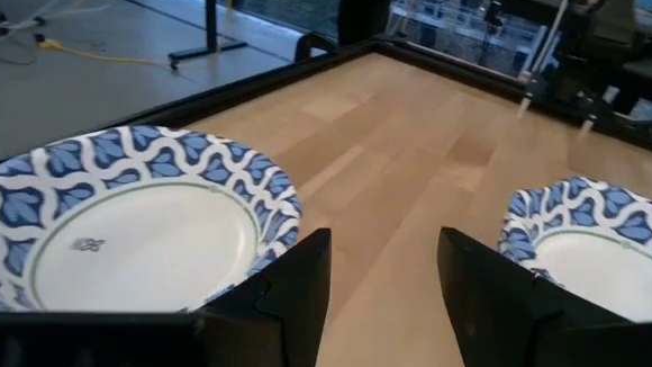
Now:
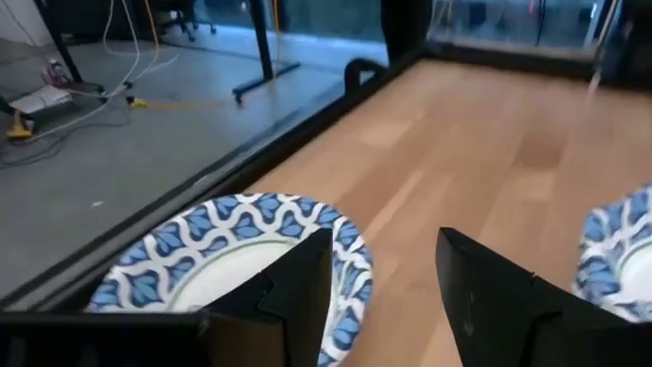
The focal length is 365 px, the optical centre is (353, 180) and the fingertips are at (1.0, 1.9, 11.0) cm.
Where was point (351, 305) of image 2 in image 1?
[272, 248]
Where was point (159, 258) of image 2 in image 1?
[48, 177]
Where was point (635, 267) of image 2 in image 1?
[546, 248]
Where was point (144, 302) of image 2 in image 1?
[17, 222]
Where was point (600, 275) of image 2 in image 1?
[520, 243]
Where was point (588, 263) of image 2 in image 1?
[510, 233]
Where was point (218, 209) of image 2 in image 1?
[134, 138]
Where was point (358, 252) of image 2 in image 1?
[287, 201]
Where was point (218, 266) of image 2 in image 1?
[123, 201]
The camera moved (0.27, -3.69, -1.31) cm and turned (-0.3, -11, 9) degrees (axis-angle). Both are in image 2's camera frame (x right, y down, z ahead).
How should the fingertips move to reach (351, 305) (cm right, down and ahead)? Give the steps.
In image 1: (272, 248)
Lens distortion: small
Without the rotation = (272, 248) rotated by (0.3, 11, -9) degrees = (354, 251)
Parallax in y = 251 − 305 = -54 px
Pixels from centre = 251 − 180 = 71 px
Depth = (focal length × move down − pixels from centre × move ahead) ÷ parallax = (365 × (-3.69) − 71 × (-1.31)) ÷ (-54) = (-1346.85 − (-93.01)) ÷ (-54) = -1253.84 ÷ (-54) = 23.2 cm
Right of the camera = (x − centre x) × depth ÷ focal length = (351 − 353) × 23.2 ÷ 365 = -0.1 cm
Down from the camera = (y − centre y) × depth ÷ focal length = (305 − 180) × 23.2 ÷ 365 = 7.9 cm
Offset = (right, down, depth) − fingertips = (-0.1, 7.9, 23.2) − (1.0, 1.9, 11.0) = (-1.1, 6.0, 12.2) cm
Is that point where the fingertips would close? no
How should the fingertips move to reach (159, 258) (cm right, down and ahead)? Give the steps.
In image 1: (48, 177)
Lens distortion: small
Without the rotation = (48, 177) rotated by (0.3, 11, -9) degrees = (154, 212)
Parallax in y = 212 − 258 = -46 px
Pixels from centre = 212 − 180 = 32 px
Depth = (focal length × move down − pixels from centre × move ahead) ÷ parallax = (365 × (-3.69) − 32 × (-1.31)) ÷ (-46) = (-1346.85 − (-41.92)) ÷ (-46) = -1304.93 ÷ (-46) = 28.4 cm
Right of the camera ≈ -15.2 cm
Down from the camera ≈ 6.1 cm
Offset = (right, down, depth) − fingertips = (-15.2, 6.1, 28.4) − (1.0, 1.9, 11.0) = (-16.2, 4.2, 17.4) cm
Is that point where the fingertips would close? no
